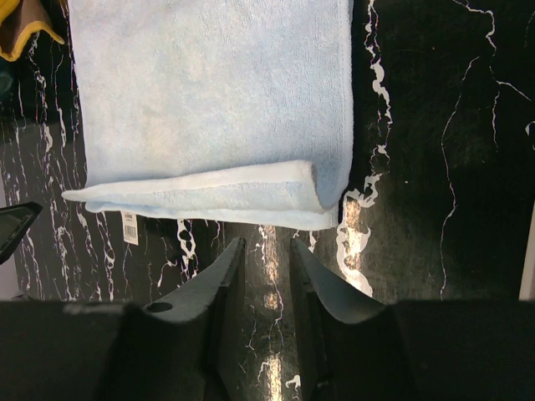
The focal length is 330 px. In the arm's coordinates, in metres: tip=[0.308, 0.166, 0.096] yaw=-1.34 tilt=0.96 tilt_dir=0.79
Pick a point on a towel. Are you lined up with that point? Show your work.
Towel: pixel (208, 100)
Spot straight below the gripper: (345, 222)
Offset right in the image ≈ -0.118 m
Offset up in the image ≈ 0.091 m
Image right, in the arm's axes = (cos(yaw), sin(yaw)) = (cos(-1.34), sin(-1.34)) = (0.229, -0.973)
Image up, in the arm's axes = (-sin(yaw), cos(yaw)) = (0.973, 0.229)
Move = offset right * image right + offset up * image up = -0.118 * (0.229, -0.973) + 0.091 * (0.973, 0.229) = (0.062, 0.136) m
New position = tip + move = (0.308, 0.166) + (0.062, 0.136) = (0.370, 0.302) m
Distance to move = sqrt(0.062^2 + 0.136^2) = 0.149 m
Lined up (within 0.02 m)? 0.149 >= 0.02, so no
